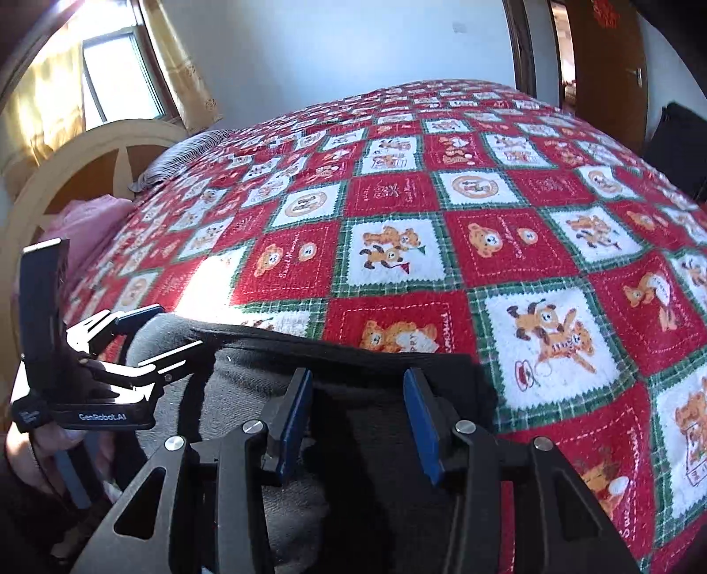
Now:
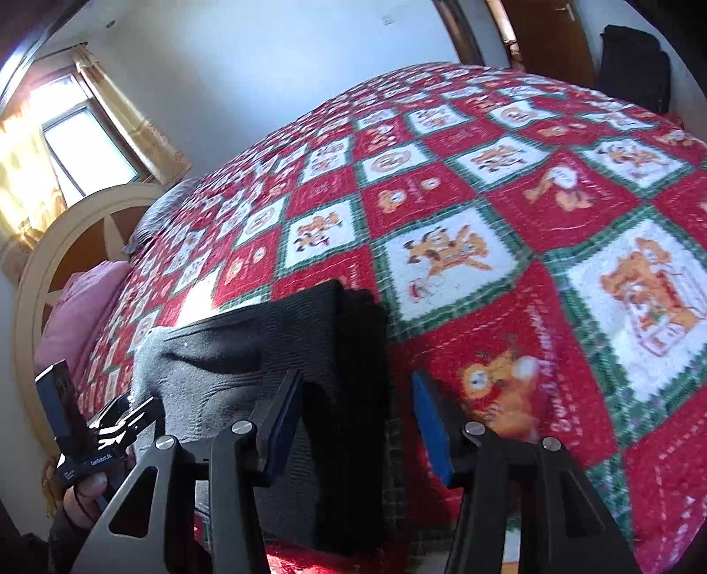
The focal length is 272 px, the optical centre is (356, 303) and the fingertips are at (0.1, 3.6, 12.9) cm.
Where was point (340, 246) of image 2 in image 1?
[425, 280]
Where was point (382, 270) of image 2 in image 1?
[484, 334]
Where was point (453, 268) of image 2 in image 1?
[561, 359]
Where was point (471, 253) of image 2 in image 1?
[578, 347]
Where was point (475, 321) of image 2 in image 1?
[579, 428]
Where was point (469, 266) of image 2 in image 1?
[577, 362]
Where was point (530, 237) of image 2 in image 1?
[635, 351]
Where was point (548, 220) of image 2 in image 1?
[652, 338]
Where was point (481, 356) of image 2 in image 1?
[579, 465]
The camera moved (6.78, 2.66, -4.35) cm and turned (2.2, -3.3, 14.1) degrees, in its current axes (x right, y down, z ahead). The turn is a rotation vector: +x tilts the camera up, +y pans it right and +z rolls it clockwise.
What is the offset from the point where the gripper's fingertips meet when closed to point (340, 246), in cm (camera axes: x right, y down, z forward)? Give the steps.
In image 1: (425, 280)
Lens distortion: small
With the camera's turn undone = (425, 280) rotated by (-2.2, 3.3, -14.1) degrees = (435, 272)
Disparity in x = 435 - 340 = 95 px
Pixels from centre = 435 - 356 = 79 px
Depth = (focal length · move right - pixels from centre · move ahead) / disparity = (272 · 6.78 - 79 · (-4.35)) / 95 = (1844.16 - (-343.65)) / 95 = 2187.81 / 95 = 23.0 cm
Right of the camera = (x - centre x) · depth / focal length = (340 - 356) · 23.0 / 272 = -1.4 cm
Down from the camera = (y - centre y) · depth / focal length = (246 - 303) · 23.0 / 272 = -4.8 cm
Offset = (right, down, depth) - fingertips = (-1.4, -4.8, 23.0) - (0.1, 3.6, 12.9) = (-1.5, -8.4, 10.1) cm
If I closed now, would that point be between the fingertips? no
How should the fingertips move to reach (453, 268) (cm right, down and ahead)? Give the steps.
In image 1: (561, 359)
Lens distortion: too large to triangulate
Depth ≈ 15.1 cm
Right of the camera ≈ 5.7 cm
Down from the camera ≈ -2.1 cm
Offset = (right, down, depth) - fingertips = (5.7, -2.1, 15.1) - (0.1, 3.6, 12.9) = (5.6, -5.7, 2.2) cm
If I closed now, would that point be between the fingertips? no
